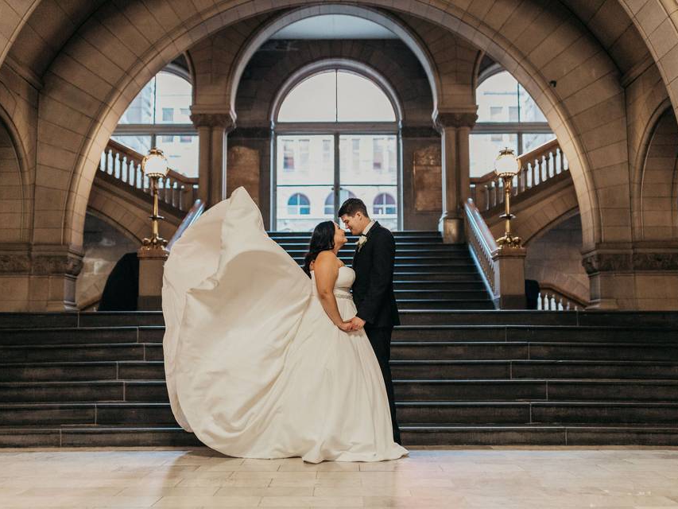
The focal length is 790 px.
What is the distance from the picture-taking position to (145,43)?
12285 millimetres

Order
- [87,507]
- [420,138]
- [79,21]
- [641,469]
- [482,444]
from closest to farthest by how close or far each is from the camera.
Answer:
1. [87,507]
2. [641,469]
3. [482,444]
4. [79,21]
5. [420,138]

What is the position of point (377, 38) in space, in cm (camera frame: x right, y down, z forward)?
(95, -539, 1969)

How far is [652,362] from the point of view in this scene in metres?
7.77

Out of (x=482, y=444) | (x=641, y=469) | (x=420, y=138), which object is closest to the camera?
(x=641, y=469)

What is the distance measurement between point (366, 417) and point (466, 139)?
11.6 metres

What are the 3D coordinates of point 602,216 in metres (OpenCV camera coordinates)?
(4.14, -0.59, 12.42)

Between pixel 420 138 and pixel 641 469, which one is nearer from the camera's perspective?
pixel 641 469

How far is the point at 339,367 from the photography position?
563 cm

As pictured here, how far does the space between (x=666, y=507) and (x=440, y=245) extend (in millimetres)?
11666

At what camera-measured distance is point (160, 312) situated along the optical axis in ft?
30.9

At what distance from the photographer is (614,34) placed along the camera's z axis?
11.9 metres

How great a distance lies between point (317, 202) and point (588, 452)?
585 inches

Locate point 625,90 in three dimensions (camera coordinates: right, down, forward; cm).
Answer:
(446, -256, 1235)

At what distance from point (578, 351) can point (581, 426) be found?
167 cm

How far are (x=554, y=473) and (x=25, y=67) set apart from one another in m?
9.74

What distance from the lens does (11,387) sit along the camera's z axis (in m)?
7.39

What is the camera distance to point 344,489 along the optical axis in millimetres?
4454

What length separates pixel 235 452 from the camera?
5599 millimetres

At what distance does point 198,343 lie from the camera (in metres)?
5.73

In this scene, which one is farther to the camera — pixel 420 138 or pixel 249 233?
pixel 420 138

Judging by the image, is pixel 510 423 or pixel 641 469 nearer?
pixel 641 469

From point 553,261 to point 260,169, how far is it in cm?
769
